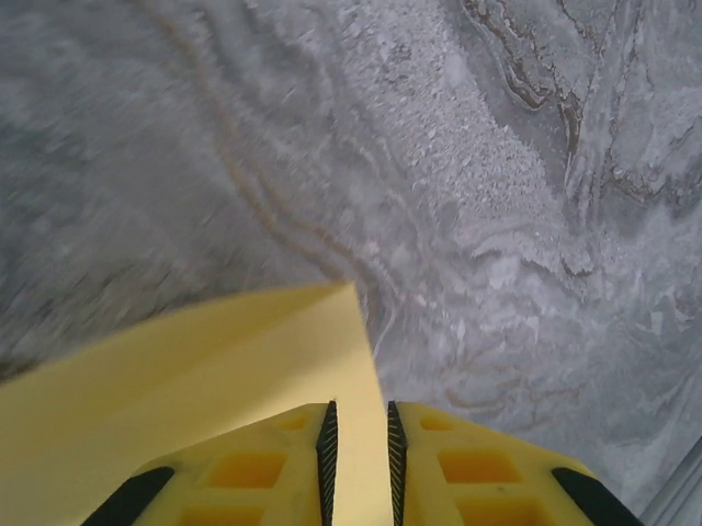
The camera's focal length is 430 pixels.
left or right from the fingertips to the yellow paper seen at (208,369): left
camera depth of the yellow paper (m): 0.117
